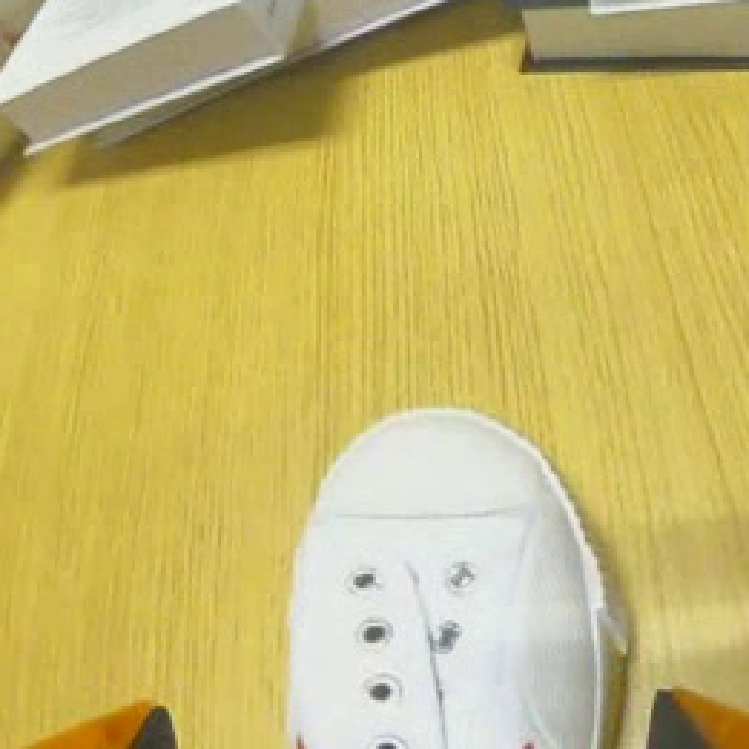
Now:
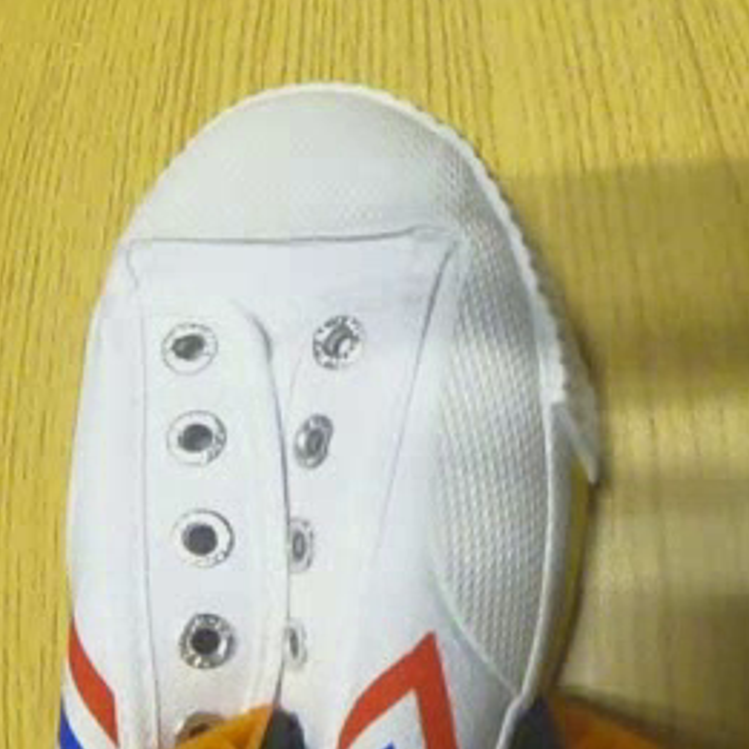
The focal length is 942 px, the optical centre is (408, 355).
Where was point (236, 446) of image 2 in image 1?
[399, 638]
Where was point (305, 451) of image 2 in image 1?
[443, 642]
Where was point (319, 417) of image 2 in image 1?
[452, 622]
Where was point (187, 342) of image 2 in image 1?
[363, 578]
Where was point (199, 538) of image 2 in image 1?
[380, 691]
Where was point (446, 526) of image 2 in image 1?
[536, 686]
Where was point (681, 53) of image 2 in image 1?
[679, 355]
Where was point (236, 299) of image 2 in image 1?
[393, 552]
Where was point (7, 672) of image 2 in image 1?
out of view
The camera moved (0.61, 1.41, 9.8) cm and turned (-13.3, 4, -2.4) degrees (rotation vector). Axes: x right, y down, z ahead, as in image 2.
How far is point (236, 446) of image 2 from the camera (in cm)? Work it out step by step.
In image 1: (399, 638)
Lens distortion: too large to triangulate
Depth by eye ≈ 14.5 cm
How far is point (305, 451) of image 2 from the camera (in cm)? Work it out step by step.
In image 1: (443, 642)
Lens distortion: too large to triangulate
Depth by eye ≈ 14.3 cm
